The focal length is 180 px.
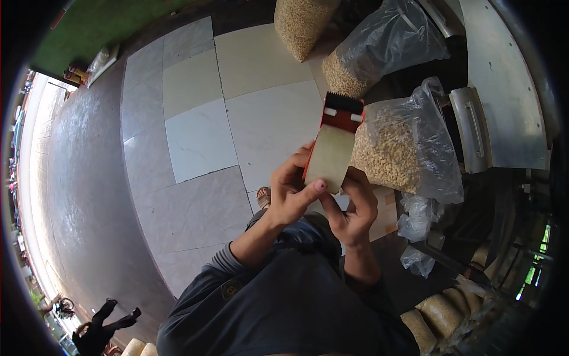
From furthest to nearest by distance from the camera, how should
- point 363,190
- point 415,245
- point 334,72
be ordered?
point 415,245 > point 334,72 > point 363,190

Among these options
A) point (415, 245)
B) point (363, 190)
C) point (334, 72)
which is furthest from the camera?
point (415, 245)

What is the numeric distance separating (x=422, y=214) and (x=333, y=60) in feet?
5.167

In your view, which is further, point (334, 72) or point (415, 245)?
point (415, 245)

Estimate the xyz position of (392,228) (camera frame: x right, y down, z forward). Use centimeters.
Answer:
(114.0, 53.5, 167.0)

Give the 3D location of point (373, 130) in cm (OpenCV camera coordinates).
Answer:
(35.8, -19.7, 67.4)

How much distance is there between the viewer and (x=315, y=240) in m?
0.514

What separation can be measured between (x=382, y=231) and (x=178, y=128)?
2.291 m

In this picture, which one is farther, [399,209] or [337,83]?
[399,209]

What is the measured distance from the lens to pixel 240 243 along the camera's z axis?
0.336 metres

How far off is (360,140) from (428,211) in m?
1.297

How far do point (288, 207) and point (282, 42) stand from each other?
5.677 feet

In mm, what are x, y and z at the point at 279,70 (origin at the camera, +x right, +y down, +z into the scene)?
(-60, -1019, 1507)

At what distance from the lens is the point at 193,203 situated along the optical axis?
1.479 meters

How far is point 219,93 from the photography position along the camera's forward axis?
4.836 ft

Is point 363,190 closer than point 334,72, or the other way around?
point 363,190

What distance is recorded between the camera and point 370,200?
0.235 meters

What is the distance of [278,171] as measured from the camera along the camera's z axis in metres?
0.257

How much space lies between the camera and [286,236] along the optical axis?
1.619 feet

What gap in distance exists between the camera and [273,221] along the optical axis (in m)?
0.295

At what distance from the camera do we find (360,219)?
241mm

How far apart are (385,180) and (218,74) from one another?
1641 mm

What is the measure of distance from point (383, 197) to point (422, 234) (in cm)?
59.4
